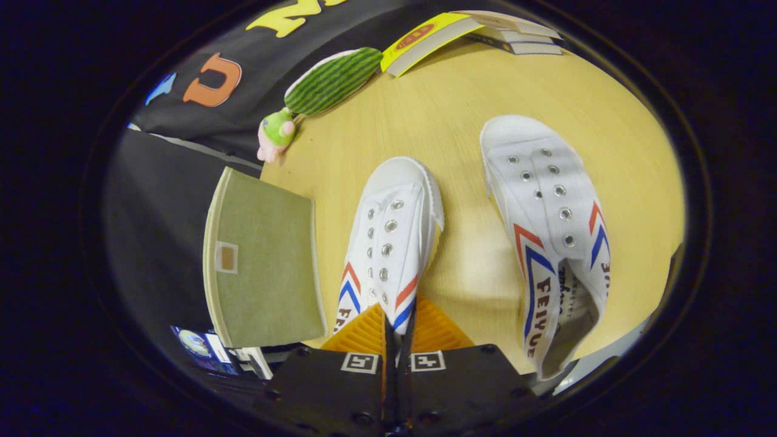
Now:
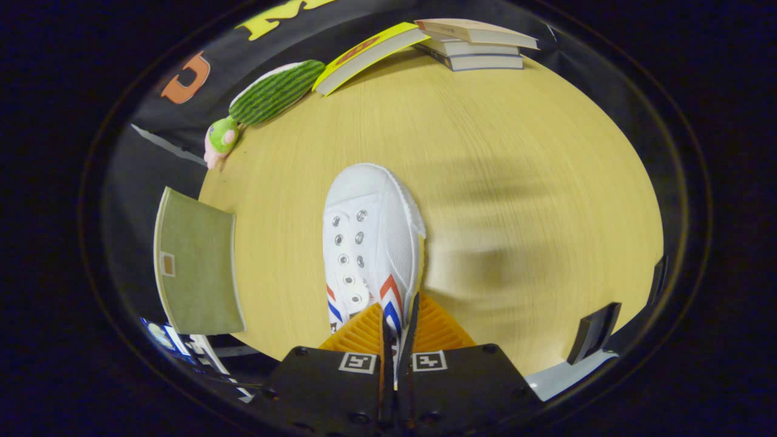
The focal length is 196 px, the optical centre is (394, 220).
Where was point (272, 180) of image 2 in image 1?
[367, 154]
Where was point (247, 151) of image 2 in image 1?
[313, 139]
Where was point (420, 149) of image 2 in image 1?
[535, 113]
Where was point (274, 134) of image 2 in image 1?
[346, 117]
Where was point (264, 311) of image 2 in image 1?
hidden
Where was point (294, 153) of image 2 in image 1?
[389, 125]
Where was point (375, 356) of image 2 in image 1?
on the gripper
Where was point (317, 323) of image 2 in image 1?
[470, 306]
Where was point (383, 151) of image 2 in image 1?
[502, 115]
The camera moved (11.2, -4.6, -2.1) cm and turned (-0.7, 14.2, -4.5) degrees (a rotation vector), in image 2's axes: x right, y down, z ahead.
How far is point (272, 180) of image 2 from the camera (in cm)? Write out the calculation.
Same point in image 1: (367, 154)
Lens distortion: too large to triangulate
Estimated depth ≈ 28.7 cm
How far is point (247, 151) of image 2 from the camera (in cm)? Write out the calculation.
Same point in image 1: (313, 139)
Lens distortion: too large to triangulate
Estimated depth ≈ 38.5 cm
